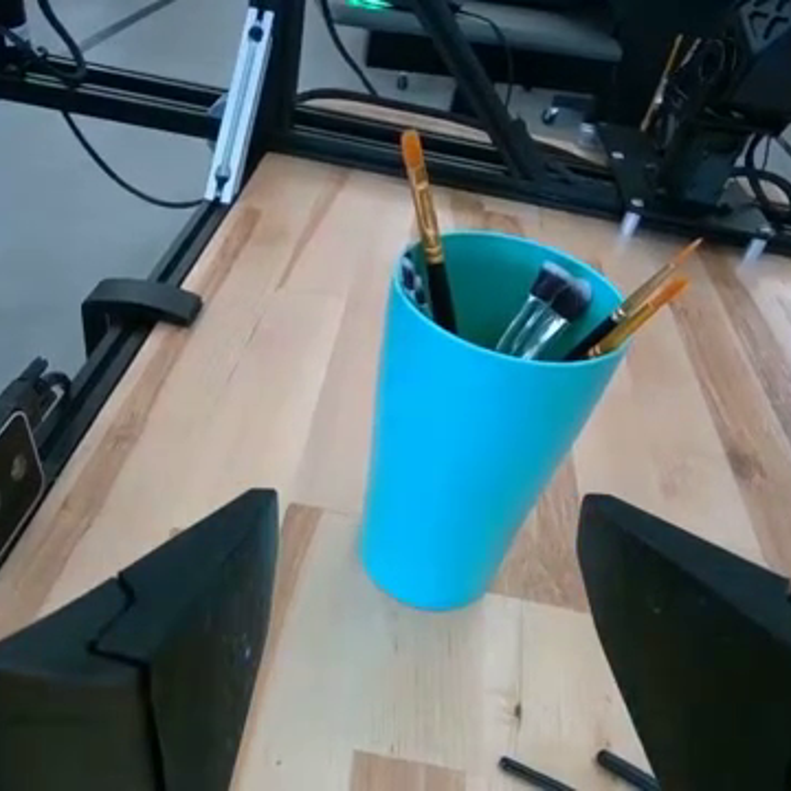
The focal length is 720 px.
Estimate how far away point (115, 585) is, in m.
0.073
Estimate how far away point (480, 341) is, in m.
0.262
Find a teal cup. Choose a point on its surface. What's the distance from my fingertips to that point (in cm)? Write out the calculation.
Where the fingertips would meet: at (432, 520), depth ≈ 10.9 cm
Teal cup: at (482, 414), depth ≈ 21.2 cm
Forward = object depth − fingertip depth = 21.2 − 10.9 = 10.3 cm
Right of the fingertips ≈ 2.5 cm
Down from the fingertips ≈ -1.4 cm
Distance = √(forward² + right² + down²) = √(10.3² + 2.5² + (-1.4)²) = 10.7 cm
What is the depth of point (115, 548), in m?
0.281
